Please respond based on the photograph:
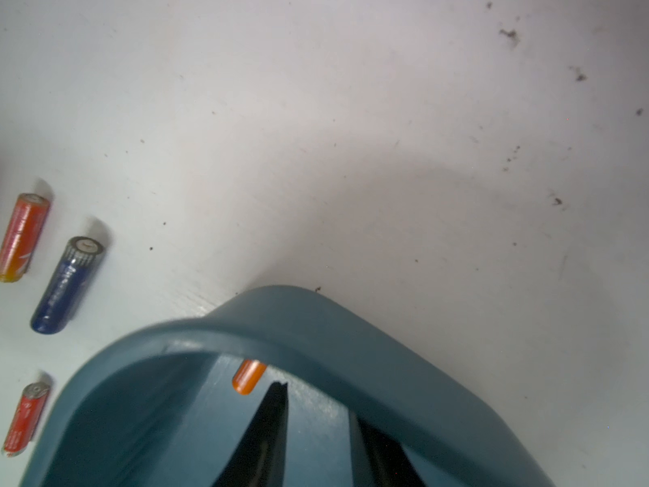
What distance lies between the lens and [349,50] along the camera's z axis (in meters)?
0.10

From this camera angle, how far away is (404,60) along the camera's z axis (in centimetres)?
9.9

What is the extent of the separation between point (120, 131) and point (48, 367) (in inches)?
4.82

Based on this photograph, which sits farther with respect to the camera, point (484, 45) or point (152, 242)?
point (152, 242)

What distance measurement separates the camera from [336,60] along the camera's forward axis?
0.10 metres

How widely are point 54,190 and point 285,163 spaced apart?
0.11 metres

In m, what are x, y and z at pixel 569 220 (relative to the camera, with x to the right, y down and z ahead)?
(0.089, -0.008, 0.104)

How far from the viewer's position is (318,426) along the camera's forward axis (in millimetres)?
126

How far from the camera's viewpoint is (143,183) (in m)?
0.11

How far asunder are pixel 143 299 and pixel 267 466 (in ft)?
0.32

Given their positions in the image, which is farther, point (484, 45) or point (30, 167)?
point (30, 167)

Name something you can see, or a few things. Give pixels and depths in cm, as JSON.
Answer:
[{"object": "orange battery", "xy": [248, 375], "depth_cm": 11.9}]

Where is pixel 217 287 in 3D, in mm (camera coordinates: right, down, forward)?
(-48, 19, 120)

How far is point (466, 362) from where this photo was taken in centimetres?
11.6

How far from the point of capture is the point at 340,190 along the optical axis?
108mm

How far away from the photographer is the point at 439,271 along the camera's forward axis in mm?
111

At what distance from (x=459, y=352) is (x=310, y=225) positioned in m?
0.08
